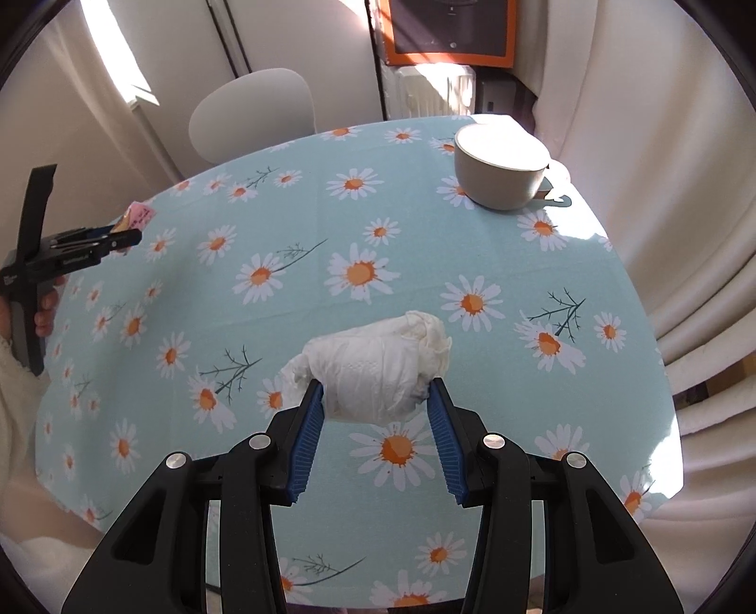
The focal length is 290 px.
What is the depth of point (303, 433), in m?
0.085
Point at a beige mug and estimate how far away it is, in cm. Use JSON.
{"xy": [500, 172], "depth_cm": 22.4}
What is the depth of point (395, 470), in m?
0.187
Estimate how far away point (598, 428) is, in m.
0.170
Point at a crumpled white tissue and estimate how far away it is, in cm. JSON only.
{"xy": [378, 363], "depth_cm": 11.2}
